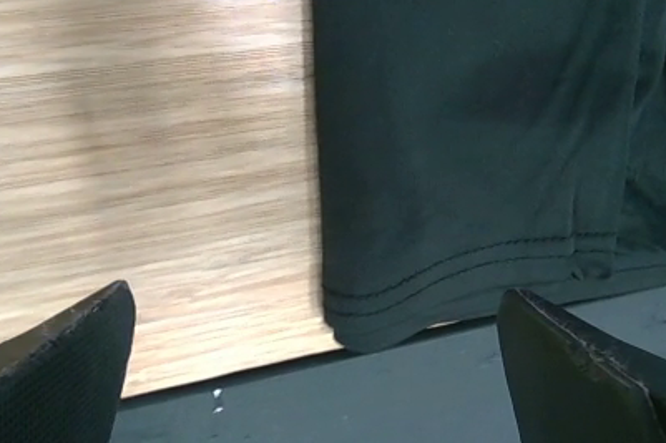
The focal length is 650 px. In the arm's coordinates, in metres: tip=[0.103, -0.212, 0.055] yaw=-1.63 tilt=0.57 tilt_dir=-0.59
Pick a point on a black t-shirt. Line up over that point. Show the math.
Black t-shirt: at (590, 29)
Spot straight below the gripper: (272, 227)
Offset right in the picture ≈ 0.093 m
Offset up in the picture ≈ 0.055 m
Picture right, in the arm's axes = (cos(yaw), sin(yaw)) = (cos(-1.63), sin(-1.63)) = (-0.059, -0.998)
Picture up, in the arm's axes = (-sin(yaw), cos(yaw)) = (0.998, -0.059)
Move = offset right * picture right + offset up * picture up = 0.093 * (-0.059, -0.998) + 0.055 * (0.998, -0.059) = (0.049, -0.096) m
Goal = tip + move = (0.103, -0.212) + (0.049, -0.096) = (0.152, -0.308) m
Distance to move = sqrt(0.049^2 + (-0.096)^2) = 0.108 m
Already lined up (within 0.02 m)? 0.108 >= 0.02, so no
